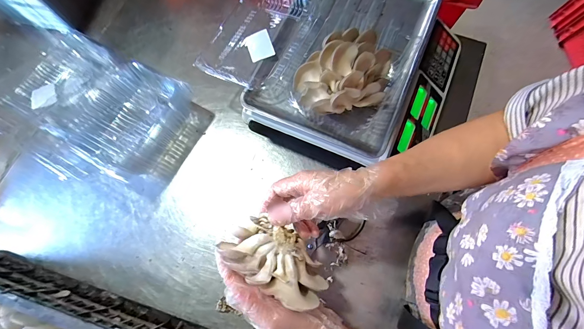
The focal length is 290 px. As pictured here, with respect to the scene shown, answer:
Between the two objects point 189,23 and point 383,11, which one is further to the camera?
point 189,23

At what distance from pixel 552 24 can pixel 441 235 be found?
5.379ft

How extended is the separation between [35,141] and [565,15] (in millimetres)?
2015

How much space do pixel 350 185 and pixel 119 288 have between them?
0.45 meters

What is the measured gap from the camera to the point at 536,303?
190 mm

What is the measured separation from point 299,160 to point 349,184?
25.0 cm

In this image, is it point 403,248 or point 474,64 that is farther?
point 474,64

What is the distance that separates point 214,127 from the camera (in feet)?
1.89

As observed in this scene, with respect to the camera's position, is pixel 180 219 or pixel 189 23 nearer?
pixel 180 219

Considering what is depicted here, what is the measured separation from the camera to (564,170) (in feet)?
0.69

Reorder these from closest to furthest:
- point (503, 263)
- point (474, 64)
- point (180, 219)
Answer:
1. point (503, 263)
2. point (180, 219)
3. point (474, 64)

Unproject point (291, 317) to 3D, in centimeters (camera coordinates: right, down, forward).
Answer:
(0.0, 17.0, 32.6)

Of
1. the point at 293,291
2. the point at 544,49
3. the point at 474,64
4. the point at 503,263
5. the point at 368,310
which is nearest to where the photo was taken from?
the point at 503,263

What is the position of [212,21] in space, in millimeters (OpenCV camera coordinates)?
(-176, -317, 648)

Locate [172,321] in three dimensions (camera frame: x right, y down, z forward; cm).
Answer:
(-19.1, 25.0, 46.6)

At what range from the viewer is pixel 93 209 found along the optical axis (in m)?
0.55

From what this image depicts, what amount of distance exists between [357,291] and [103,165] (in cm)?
49.7

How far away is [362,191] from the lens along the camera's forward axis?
0.32 m

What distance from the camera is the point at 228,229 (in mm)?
529

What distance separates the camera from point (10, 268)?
1.631 ft

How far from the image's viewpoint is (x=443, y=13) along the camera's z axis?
640mm

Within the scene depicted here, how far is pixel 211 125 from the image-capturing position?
1.891ft

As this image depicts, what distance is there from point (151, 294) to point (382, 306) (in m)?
0.39
